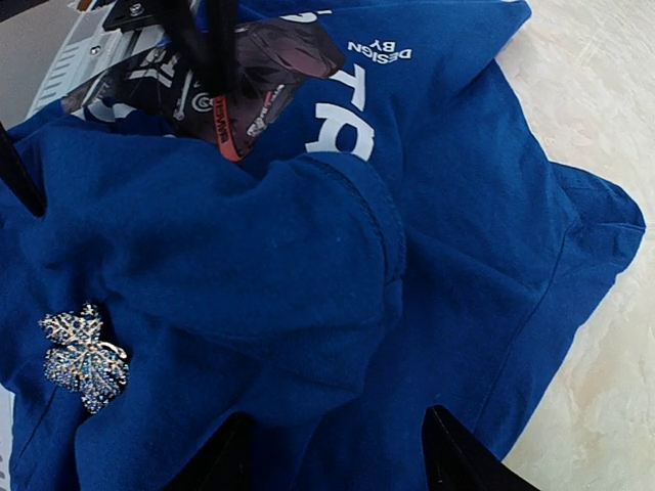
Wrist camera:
Q1. Need the camera-distance difference: the table at [604, 102] minus the sparkly leaf-shaped brooch at [85, 358]. In millimetres, please.
A1. 107 millimeters

Q2. Depth to the blue T-shirt at [491, 205], please. In millimetres, please.
A2. 160 millimeters

Q3. Find which of the spot at [471, 34] and the spot at [493, 346] lies farther from the camera.
A3. the spot at [471, 34]

Q4. How far does the garment at [461, 205] lie from the point of view of this shot? In millimetres, please.
A4. 160 millimeters

Q5. I need to know if the spot at [351, 52] is closer than 400 millimeters to the camera.
A5. yep

Q6. What's the depth to the spot at [204, 163]? In millimetres, please.
A6. 95 millimeters

Q7. Tell me if the spot at [163, 170] is beyond 200 millimeters from the camera.
A7. nope

Q8. What distance separates the spot at [343, 140] from the camera? In millimetres, please.
A8. 140 millimeters

